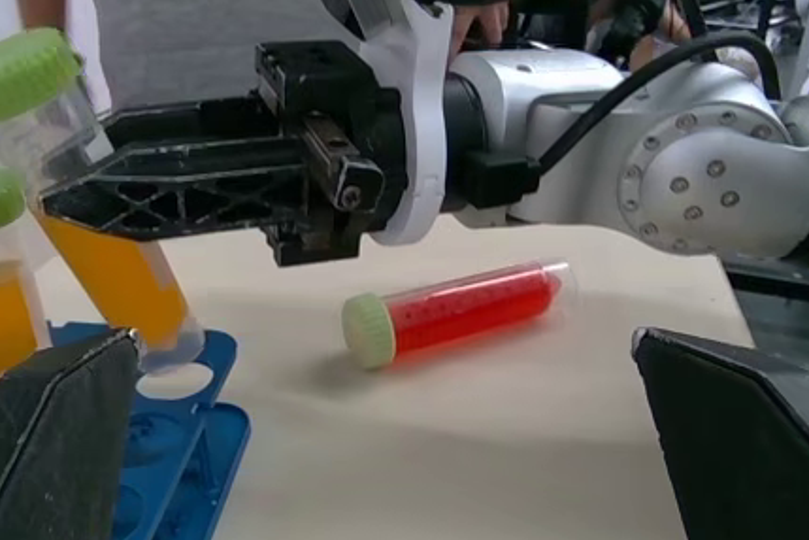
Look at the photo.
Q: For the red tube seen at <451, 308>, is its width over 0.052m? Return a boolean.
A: False
